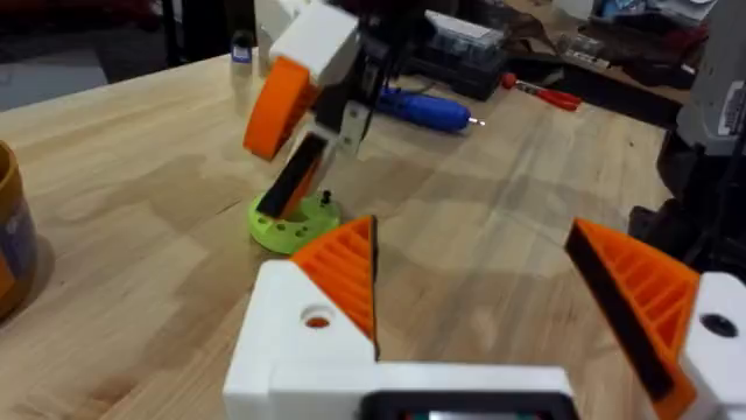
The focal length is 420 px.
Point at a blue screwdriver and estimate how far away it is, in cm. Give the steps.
Position in the image: (434, 112)
Edge pixels: (427, 126), (434, 97)
Size in pixels = sqrt((434 - 427)**2 + (126 - 97)**2) = 30 px
True size ~ 4.5 cm
Depth = focal length * true size / size in pixels = 420 * 4.5 / 30 = 63.0 cm
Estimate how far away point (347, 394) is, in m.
0.102
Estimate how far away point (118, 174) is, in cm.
44.7
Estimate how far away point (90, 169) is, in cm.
44.7
